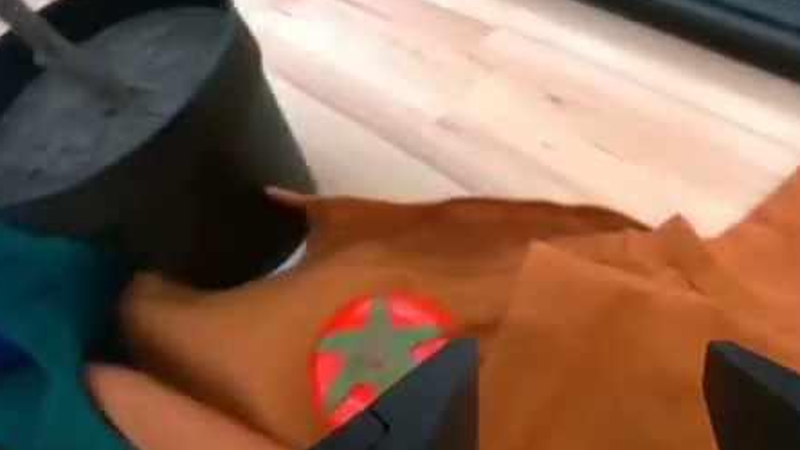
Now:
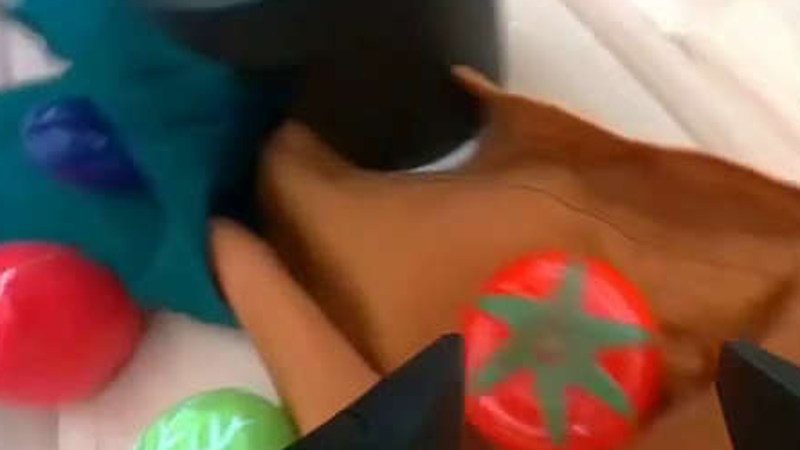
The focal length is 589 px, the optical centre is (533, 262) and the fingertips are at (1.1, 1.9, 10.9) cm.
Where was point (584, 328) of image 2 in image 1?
[396, 336]
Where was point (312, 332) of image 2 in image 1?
[200, 422]
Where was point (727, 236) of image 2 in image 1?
[506, 251]
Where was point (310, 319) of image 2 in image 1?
[196, 415]
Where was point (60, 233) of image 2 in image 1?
out of view
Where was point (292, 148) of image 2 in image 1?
[149, 293]
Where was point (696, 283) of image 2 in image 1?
[490, 290]
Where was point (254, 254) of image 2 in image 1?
[133, 383]
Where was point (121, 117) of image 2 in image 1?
out of view
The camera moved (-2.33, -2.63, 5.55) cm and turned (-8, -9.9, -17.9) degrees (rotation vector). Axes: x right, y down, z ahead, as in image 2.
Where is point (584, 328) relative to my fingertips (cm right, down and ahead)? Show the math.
Same point in image 1: (396, 336)
Lens distortion: small
Corrected for the turn = (396, 336) rotated by (8, 9.9, 17.9) degrees = (496, 225)
Shift in y = 225 − 328 = -103 px
Pixels from centre = 225 − 262 = -37 px
Depth = (focal length × move down − pixels from centre × move ahead) ÷ shift = (589 × (-2.63) − (-37) × 5.55) ÷ (-103) = (-1549.07 − (-205.35)) ÷ (-103) = -1343.72 ÷ (-103) = 13.0 cm
Right of the camera = (x − centre x) × depth ÷ focal length = (584 − 533) × 13.0 ÷ 589 = 1.1 cm
Down from the camera = (y − centre y) × depth ÷ focal length = (328 − 262) × 13.0 ÷ 589 = 1.5 cm
From the fingertips = (right, down, depth) − fingertips = (1.1, 1.5, 13.0) − (1.1, 1.9, 10.9) = (0.0, -0.4, 2.1) cm
Between the fingers? no
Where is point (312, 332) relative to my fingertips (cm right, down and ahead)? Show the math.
Same point in image 1: (200, 422)
Lens distortion: small
Corrected for the turn = (200, 422) rotated by (8, 9.9, 17.9) degrees = (309, 245)
Shift in y = 245 − 332 = -87 px
Pixels from centre = 245 − 262 = -17 px
Depth = (focal length × move down − pixels from centre × move ahead) ÷ shift = (589 × (-2.63) − (-17) × 5.55) ÷ (-87) = (-1549.07 − (-94.35)) ÷ (-87) = -1454.72 ÷ (-87) = 16.7 cm
Right of the camera = (x − centre x) × depth ÷ focal length = (312 − 533) × 16.7 ÷ 589 = -6.3 cm
Down from the camera = (y − centre y) × depth ÷ focal length = (332 − 262) × 16.7 ÷ 589 = 2.0 cm
From the fingertips = (right, down, depth) − fingertips = (-6.3, 2.0, 16.7) − (1.1, 1.9, 10.9) = (-7.4, 0.1, 5.8) cm
Between the fingers? no
